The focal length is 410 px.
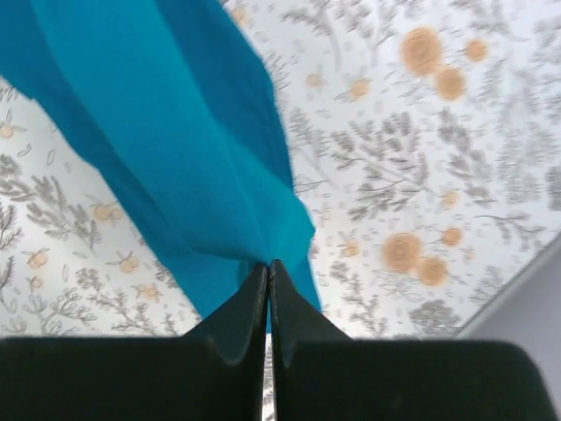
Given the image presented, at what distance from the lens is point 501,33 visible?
374mm

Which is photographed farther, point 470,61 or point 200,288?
point 470,61

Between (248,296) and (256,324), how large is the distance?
0.052ft

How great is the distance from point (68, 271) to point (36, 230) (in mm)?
40

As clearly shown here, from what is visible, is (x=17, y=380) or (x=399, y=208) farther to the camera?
(x=399, y=208)

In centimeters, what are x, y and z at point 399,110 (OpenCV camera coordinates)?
(10.6, -8.8, 36.3)

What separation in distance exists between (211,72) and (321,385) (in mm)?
315

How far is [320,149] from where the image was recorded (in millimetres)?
351

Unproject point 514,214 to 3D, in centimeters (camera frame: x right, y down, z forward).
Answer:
(23.5, 0.4, 41.0)

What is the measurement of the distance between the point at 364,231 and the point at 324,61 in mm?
153

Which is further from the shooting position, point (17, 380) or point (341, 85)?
point (341, 85)

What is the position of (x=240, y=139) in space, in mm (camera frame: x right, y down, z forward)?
(-33, -58, 332)

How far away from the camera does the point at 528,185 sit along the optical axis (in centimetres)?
40.8

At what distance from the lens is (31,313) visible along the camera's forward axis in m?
0.32

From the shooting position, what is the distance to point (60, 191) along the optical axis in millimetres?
308

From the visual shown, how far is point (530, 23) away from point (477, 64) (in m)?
0.07

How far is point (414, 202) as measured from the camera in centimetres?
38.1

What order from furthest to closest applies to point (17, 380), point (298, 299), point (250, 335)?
1. point (298, 299)
2. point (250, 335)
3. point (17, 380)

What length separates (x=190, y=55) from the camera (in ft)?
1.02

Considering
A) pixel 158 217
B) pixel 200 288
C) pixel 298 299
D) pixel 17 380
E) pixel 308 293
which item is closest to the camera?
pixel 17 380

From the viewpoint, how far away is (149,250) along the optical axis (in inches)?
13.02

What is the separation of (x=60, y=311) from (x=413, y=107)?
0.35 meters

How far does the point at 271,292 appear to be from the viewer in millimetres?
111
